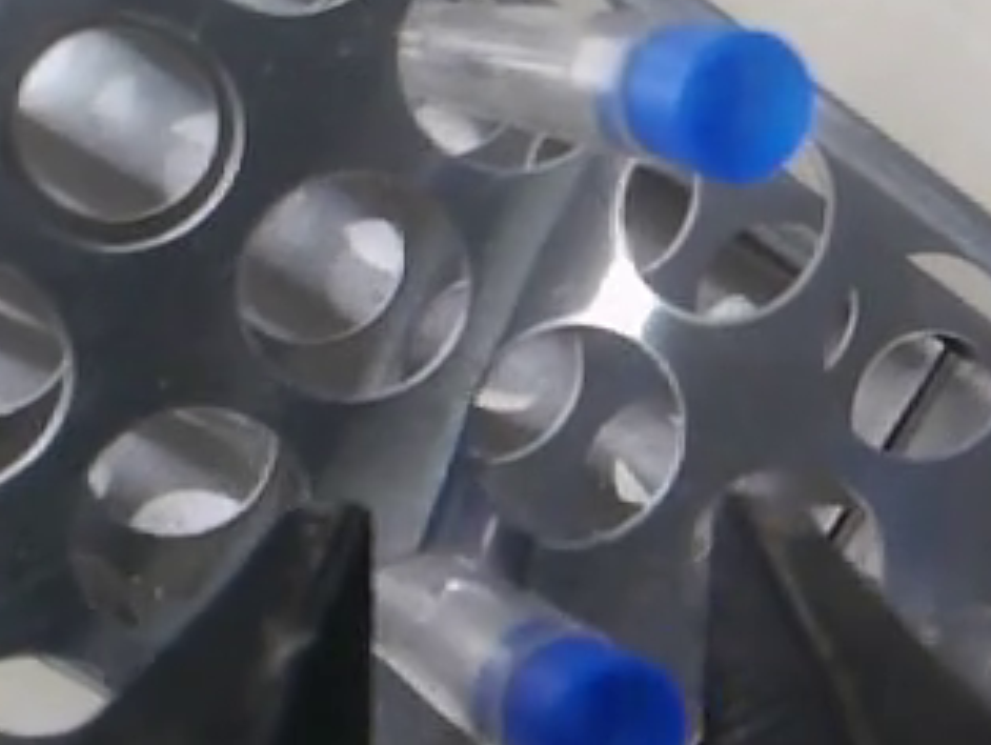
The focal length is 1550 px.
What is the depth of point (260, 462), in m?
0.15
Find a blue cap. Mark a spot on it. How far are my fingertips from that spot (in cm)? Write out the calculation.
Where the fingertips would meet: at (547, 606), depth ~ 12.0 cm
Blue cap: at (708, 99), depth ~ 11.3 cm
Ahead = object depth - fingertip depth = 11.3 - 12.0 = -0.7 cm
Right of the fingertips ~ 1.2 cm
Down from the fingertips ~ -3.9 cm
Total distance = sqrt(ahead**2 + right**2 + down**2) = sqrt((-0.7)**2 + 1.2**2 + (-3.9)**2) = 4.1 cm
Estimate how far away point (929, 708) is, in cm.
8.7
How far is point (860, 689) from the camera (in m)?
0.09
